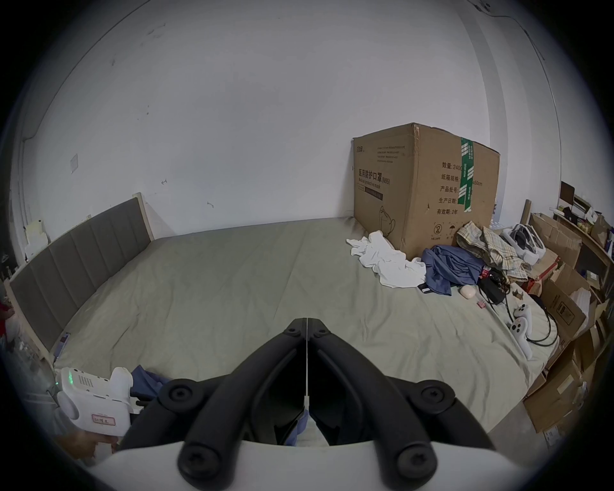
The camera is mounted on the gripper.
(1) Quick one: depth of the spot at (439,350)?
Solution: Roughly 29.6 cm.
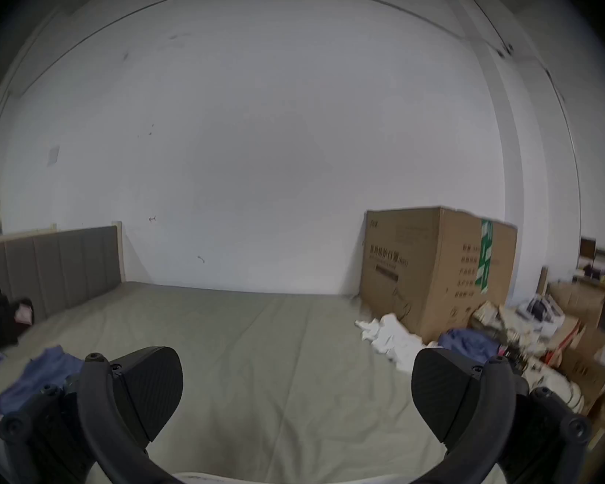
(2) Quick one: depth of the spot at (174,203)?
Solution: Roughly 105.0 cm.
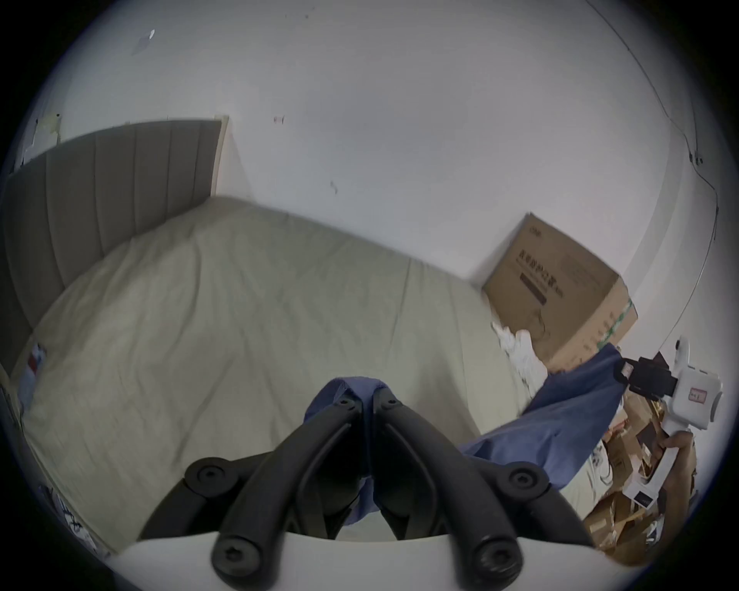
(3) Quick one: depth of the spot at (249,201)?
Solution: Roughly 86.6 cm.
